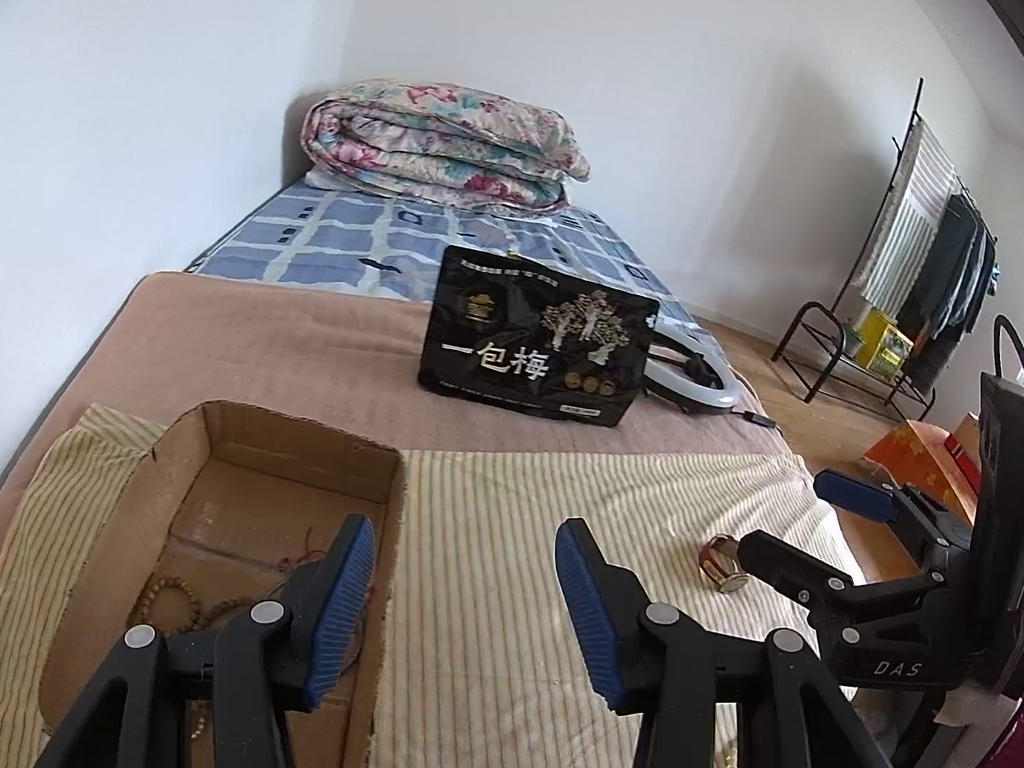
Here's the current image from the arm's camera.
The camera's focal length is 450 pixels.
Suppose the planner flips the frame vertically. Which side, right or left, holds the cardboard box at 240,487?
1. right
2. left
2
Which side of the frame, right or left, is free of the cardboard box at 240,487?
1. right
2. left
1
